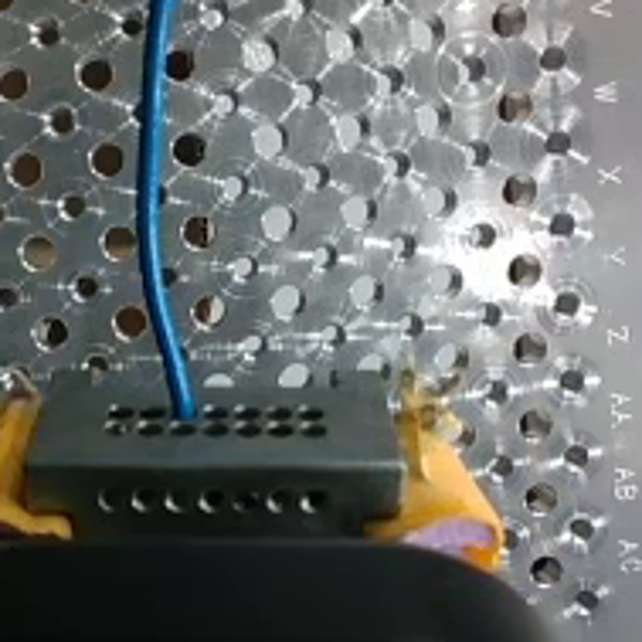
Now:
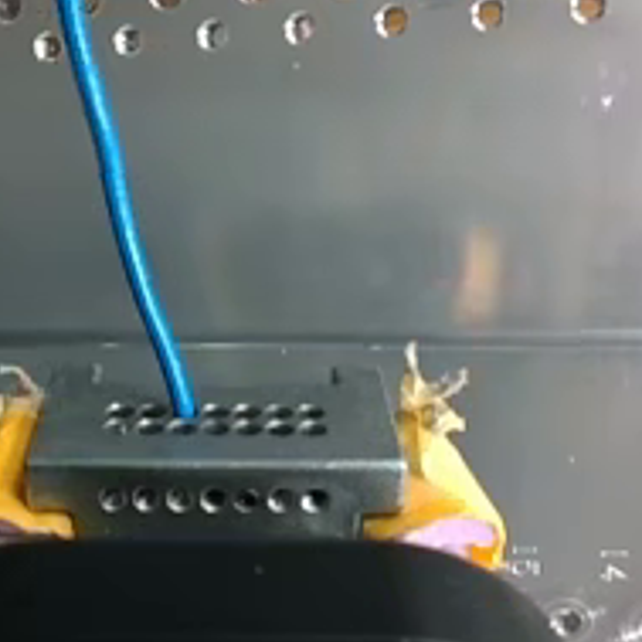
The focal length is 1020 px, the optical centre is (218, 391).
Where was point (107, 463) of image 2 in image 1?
moved
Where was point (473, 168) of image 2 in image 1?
out of view
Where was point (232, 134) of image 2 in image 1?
out of view
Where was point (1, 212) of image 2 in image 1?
out of view
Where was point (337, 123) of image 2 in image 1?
out of view
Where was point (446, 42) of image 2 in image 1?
out of view
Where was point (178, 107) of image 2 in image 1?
out of view
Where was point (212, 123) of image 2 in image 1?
out of view
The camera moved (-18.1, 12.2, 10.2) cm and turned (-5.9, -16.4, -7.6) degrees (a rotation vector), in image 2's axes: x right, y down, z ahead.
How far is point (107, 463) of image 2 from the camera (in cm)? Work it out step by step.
Match in image 1: it moved, so can't triangulate
Depth by eye ≈ 11.8 cm
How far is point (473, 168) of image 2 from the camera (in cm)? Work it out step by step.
Match in image 1: out of view, so can't triangulate
Depth by eye ≈ 22.5 cm
